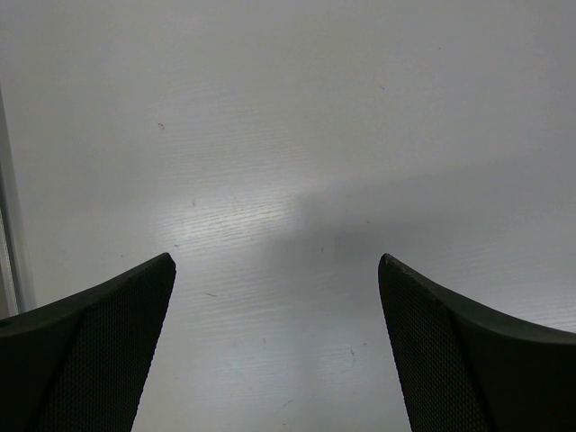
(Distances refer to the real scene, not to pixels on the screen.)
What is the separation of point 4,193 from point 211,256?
0.736 ft

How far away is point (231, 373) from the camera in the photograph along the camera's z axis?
0.341m

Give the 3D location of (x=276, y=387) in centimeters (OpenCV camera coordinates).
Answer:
(-1.1, 16.2, 33.9)

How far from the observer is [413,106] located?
333 mm

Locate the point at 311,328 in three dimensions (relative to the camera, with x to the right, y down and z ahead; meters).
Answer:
(0.023, 0.105, 0.337)

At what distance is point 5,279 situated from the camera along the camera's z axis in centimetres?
35.9

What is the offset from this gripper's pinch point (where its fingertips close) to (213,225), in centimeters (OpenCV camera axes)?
(-6.6, -1.1, 19.2)

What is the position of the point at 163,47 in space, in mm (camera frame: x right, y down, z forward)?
(-122, -169, 344)

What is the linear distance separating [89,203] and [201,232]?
11.6 centimetres

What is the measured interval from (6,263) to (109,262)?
114mm

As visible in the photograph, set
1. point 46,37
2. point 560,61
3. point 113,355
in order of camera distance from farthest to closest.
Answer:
point 46,37 → point 560,61 → point 113,355

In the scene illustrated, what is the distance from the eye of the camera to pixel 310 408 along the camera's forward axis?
1.106 ft

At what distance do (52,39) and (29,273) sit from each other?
0.772 feet

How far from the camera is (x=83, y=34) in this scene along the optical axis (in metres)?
0.347

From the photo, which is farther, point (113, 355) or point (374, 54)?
point (374, 54)

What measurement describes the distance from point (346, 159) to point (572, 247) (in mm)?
225

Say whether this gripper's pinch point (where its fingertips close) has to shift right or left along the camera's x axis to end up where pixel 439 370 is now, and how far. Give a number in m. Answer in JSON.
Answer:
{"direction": "right", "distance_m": 0.044}

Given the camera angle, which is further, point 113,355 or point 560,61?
point 560,61

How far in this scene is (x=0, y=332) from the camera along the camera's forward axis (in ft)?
0.229

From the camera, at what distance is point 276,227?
1.111 feet

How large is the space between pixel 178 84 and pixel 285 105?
10.7 cm

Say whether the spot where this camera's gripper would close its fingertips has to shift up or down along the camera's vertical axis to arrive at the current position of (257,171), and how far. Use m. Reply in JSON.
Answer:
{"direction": "up", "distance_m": 0.063}

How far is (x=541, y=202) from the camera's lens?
12.88 inches

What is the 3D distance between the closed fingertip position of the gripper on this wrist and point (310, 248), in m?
0.190

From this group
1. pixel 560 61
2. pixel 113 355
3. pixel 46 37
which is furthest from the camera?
pixel 46 37

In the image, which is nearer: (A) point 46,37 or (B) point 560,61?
(B) point 560,61

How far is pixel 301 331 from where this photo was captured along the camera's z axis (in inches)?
13.29
